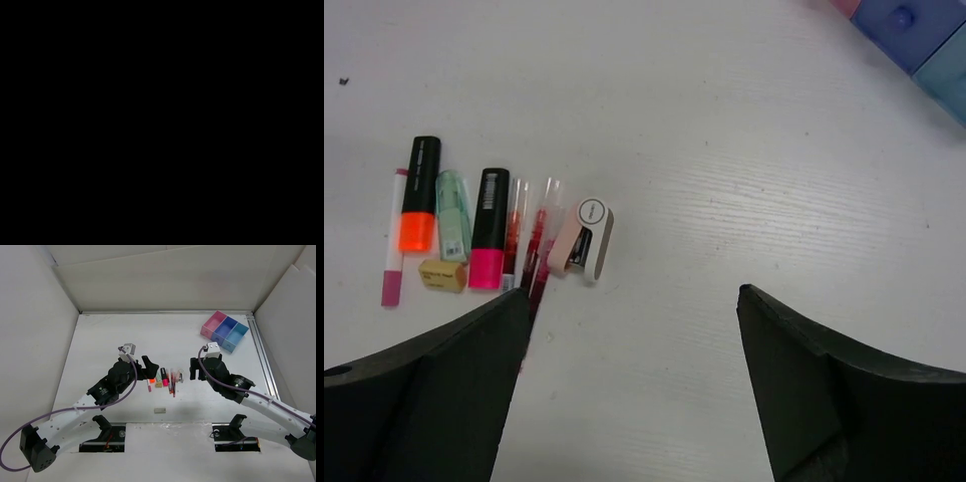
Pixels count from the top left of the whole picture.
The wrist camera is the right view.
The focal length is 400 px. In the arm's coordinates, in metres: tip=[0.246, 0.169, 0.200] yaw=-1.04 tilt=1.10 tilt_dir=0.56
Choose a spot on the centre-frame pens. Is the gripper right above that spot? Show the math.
Centre-frame pens: at (529, 252)
Spot straight below the gripper: (657, 316)
Error right in the picture ~ -0.105 m
Error up in the picture ~ 0.055 m
Picture right, in the arm's axes = (cos(yaw), sin(yaw)) = (cos(-1.04), sin(-1.04)) = (0.506, -0.862)
Picture up, in the arm's axes = (-sin(yaw), cos(yaw)) = (0.862, 0.506)
Move = error right * picture right + error up * picture up = -0.105 * (0.506, -0.862) + 0.055 * (0.862, 0.506) = (-0.006, 0.118) m
Target = tip + move = (0.246, 0.169) + (-0.006, 0.118) = (0.240, 0.287) m
Length of the move = sqrt((-0.006)**2 + 0.118**2) = 0.118 m
Lined up (within 0.02 m)? 0.118 >= 0.02, so no
